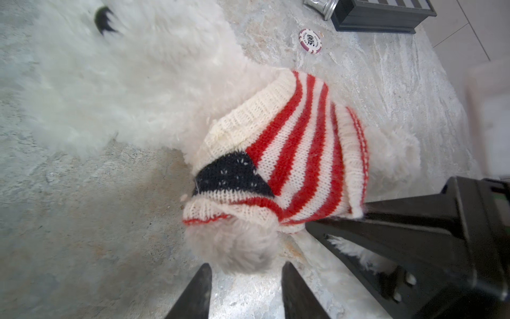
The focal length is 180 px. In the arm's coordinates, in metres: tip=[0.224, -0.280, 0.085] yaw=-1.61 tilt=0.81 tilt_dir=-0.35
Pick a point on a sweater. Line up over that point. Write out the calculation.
Sweater: at (280, 158)
Going straight down, the gripper lands at: (244, 273)
Gap right in the image ≈ 0.017 m
Gap up in the image ≈ 0.057 m
Image right, in the arm's axes = (cos(yaw), sin(yaw)) = (cos(-1.61), sin(-1.61)) = (-0.039, -0.999)
Image up, in the arm's axes = (-sin(yaw), cos(yaw)) = (0.999, -0.039)
Move = gap right * image right + gap up * image up = 0.017 * (-0.039, -0.999) + 0.057 * (0.999, -0.039) = (0.056, -0.019) m
New position = tip + move = (0.224, -0.280) + (0.056, -0.019) = (0.280, -0.299) m
Distance to move = sqrt(0.056^2 + (-0.019)^2) = 0.059 m
Lined up before moving (within 0.02 m)? 0.059 >= 0.02, so no
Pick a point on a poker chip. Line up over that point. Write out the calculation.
Poker chip: at (310, 42)
Going straight down, the gripper lands at: (244, 273)
Gap right in the image ≈ 0.129 m
Gap up in the image ≈ 0.277 m
Image right, in the arm's axes = (cos(yaw), sin(yaw)) = (cos(-1.61), sin(-1.61)) = (-0.039, -0.999)
Image up, in the arm's axes = (-sin(yaw), cos(yaw)) = (0.999, -0.039)
Move = gap right * image right + gap up * image up = 0.129 * (-0.039, -0.999) + 0.277 * (0.999, -0.039) = (0.272, -0.140) m
New position = tip + move = (0.224, -0.280) + (0.272, -0.140) = (0.496, -0.420) m
Distance to move = sqrt(0.272^2 + (-0.140)^2) = 0.306 m
Lined up before moving (within 0.02 m)? 0.306 >= 0.02, so no
